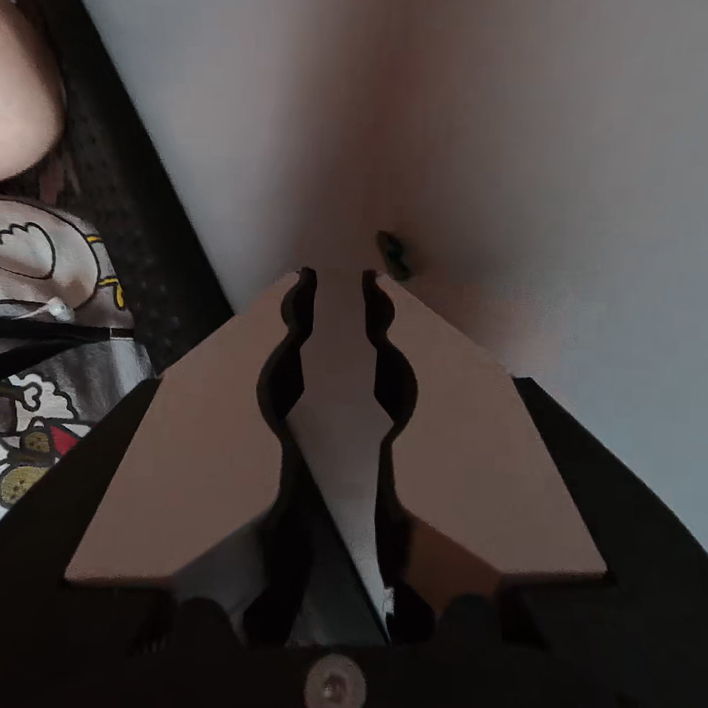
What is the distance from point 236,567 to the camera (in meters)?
0.070

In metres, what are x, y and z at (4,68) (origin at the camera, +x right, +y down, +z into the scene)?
(-0.218, -0.178, 0.314)

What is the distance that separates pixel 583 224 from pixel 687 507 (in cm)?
6.8

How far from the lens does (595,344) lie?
0.423ft

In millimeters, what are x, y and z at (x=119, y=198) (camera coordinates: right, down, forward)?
(-145, -96, 316)

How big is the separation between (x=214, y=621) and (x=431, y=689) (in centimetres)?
2.4

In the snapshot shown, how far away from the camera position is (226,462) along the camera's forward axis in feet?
0.263

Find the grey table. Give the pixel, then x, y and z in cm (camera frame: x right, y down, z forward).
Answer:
(668, 203), at (6.5, -3.1, 10.9)

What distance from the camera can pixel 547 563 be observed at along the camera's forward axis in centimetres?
6.8

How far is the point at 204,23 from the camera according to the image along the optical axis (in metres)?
0.232

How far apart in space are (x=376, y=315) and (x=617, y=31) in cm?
7.8

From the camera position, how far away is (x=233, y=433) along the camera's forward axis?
85 millimetres

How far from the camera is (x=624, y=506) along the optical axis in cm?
7.5

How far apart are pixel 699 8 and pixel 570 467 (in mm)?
88

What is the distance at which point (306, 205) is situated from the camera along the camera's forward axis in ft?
0.675
